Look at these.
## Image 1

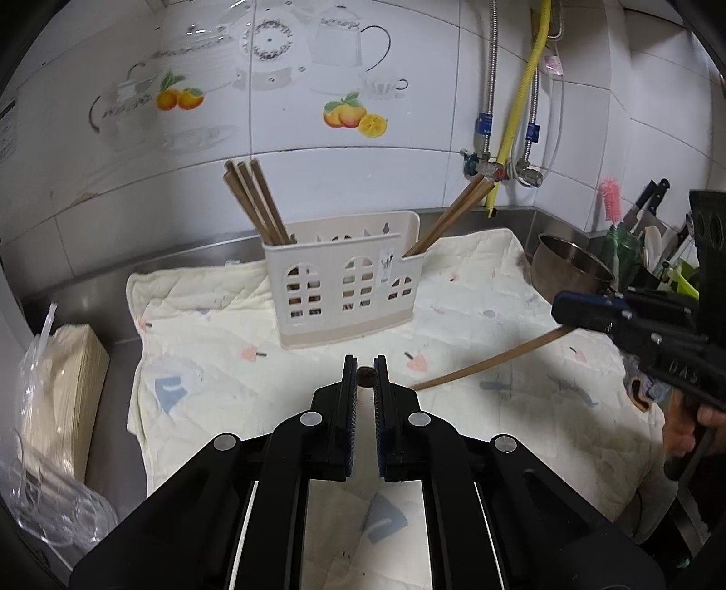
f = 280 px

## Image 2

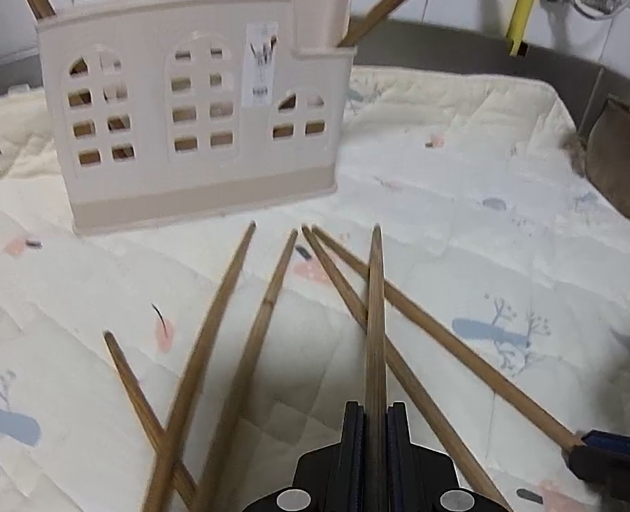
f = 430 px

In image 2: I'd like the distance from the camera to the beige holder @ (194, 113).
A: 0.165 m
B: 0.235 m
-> B
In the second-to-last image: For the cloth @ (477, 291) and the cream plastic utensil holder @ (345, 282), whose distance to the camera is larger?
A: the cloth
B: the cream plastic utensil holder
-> A
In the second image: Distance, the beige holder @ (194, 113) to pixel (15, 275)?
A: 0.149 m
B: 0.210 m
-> A
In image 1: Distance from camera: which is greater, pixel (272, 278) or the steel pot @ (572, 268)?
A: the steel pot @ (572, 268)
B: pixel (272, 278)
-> A
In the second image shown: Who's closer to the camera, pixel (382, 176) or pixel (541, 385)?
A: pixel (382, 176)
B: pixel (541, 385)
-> B
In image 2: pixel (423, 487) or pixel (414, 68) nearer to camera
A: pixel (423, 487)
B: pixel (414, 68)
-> A
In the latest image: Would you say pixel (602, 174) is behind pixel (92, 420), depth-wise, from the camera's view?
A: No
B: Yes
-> B
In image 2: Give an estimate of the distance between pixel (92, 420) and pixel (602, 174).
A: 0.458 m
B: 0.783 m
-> A
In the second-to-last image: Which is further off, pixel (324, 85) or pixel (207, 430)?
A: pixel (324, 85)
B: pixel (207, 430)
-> A
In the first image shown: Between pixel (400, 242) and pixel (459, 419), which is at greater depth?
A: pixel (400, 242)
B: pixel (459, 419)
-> A
